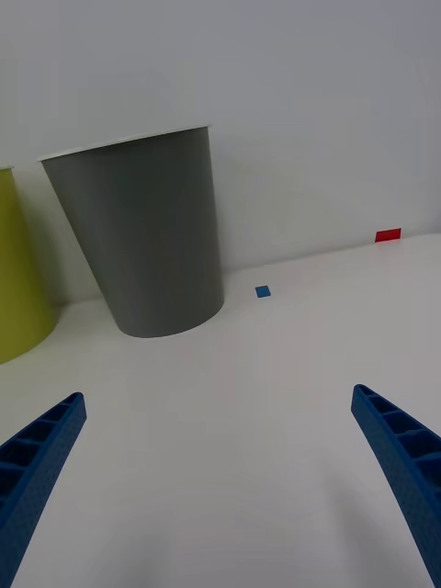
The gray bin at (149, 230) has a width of 0.16 m.
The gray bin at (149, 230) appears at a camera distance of 0.39 m.
